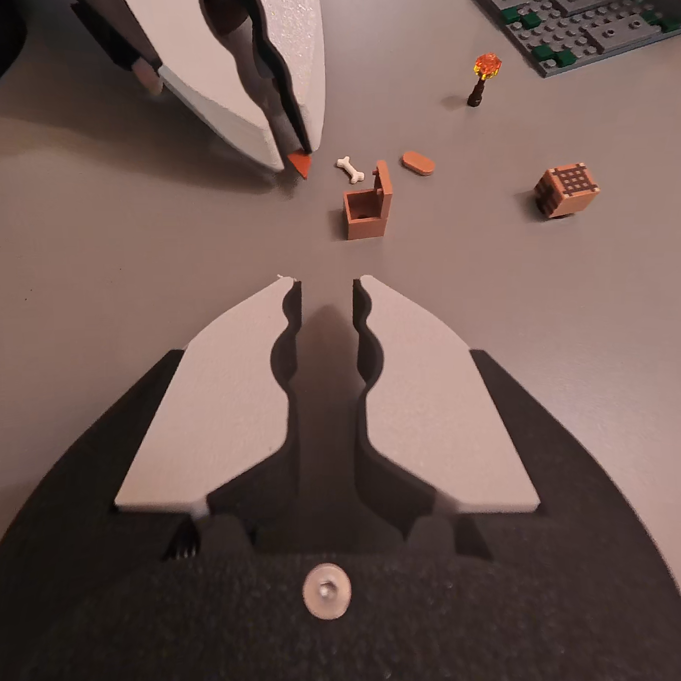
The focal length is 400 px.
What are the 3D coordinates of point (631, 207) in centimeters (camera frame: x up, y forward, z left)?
(6.0, 17.8, -12.8)

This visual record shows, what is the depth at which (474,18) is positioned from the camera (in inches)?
8.51

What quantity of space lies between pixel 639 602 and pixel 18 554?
0.275 feet

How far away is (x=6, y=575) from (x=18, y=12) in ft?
0.992

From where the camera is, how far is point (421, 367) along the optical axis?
0.091m

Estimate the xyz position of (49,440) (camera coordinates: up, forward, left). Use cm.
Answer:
(-3.5, 14.5, 10.5)

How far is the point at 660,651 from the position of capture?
53 mm

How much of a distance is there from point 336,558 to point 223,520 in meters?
0.018

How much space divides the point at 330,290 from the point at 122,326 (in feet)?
0.278

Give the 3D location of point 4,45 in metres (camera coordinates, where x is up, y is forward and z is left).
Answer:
(0.159, 0.197, 0.181)

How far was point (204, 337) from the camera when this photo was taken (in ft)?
0.320

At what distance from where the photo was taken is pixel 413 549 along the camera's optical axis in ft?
0.196

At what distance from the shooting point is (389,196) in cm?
14.8

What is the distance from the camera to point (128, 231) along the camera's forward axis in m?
0.172

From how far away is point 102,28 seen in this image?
0.140 metres

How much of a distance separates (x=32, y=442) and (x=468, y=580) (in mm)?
156

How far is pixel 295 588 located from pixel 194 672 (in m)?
0.013

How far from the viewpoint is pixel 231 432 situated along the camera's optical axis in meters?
0.076
